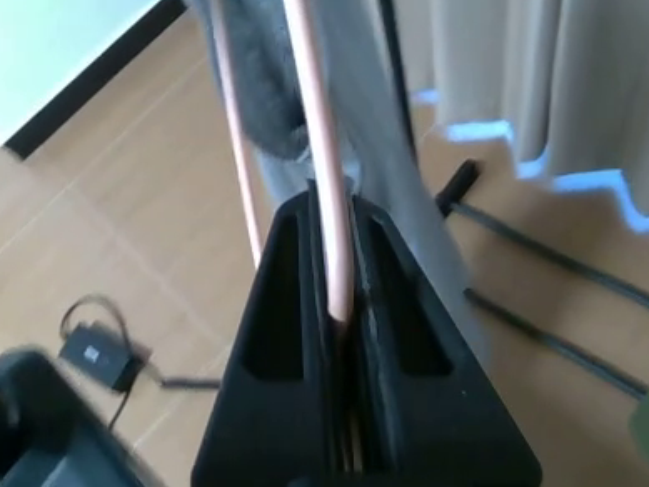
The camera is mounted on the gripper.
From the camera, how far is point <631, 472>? 89.0 cm
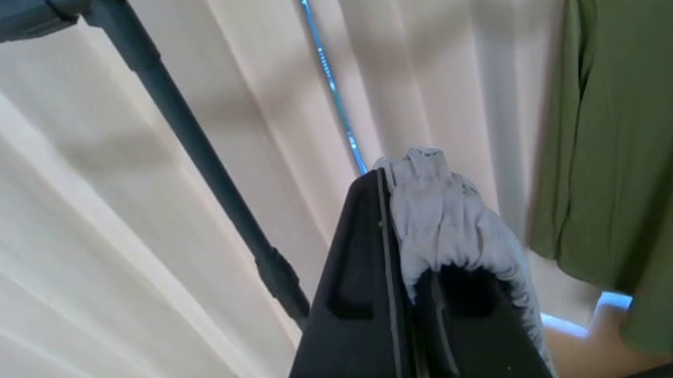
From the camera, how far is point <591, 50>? 46.0 cm
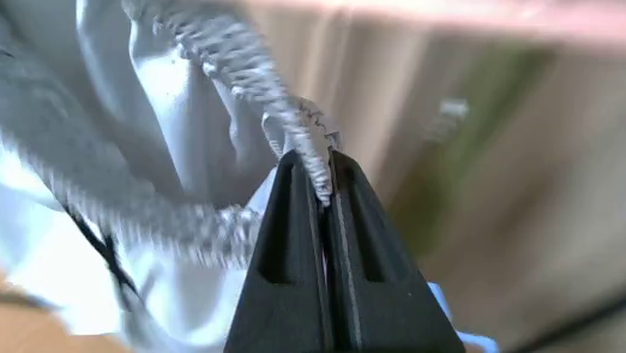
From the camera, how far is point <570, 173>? 64.9 cm
